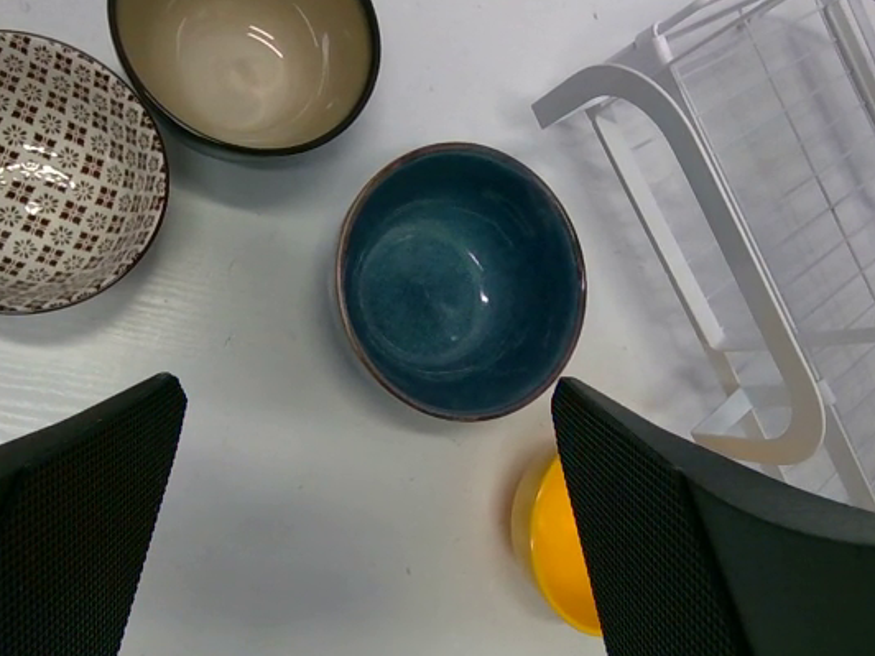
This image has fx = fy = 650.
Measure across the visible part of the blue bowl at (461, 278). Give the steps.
Actual size ≈ 13.9 cm
Edges: (460, 143), (460, 420)
Size in pixels = 420 - 143 = 277 px
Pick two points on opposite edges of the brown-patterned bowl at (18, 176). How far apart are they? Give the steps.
Actual size ≈ 11.5 cm
Edges: (18, 33), (18, 313)
Size in pixels = 313 - 33 = 280 px
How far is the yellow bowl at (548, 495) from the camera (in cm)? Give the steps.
Actual size ≈ 7.9 cm
Edges: (528, 470), (566, 620)
Size in pixels = √((566 - 528)² + (620 - 470)²) = 155 px
Depth = focal length · actual size / size in pixels = 650 · 7.9 / 155 = 33.1 cm
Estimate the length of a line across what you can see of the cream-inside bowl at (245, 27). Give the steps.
Actual size ≈ 12.2 cm
Edges: (112, 33), (377, 33)
Size in pixels = 377 - 112 = 265 px
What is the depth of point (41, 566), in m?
0.091
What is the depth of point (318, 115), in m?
0.327
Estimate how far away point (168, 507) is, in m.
0.319
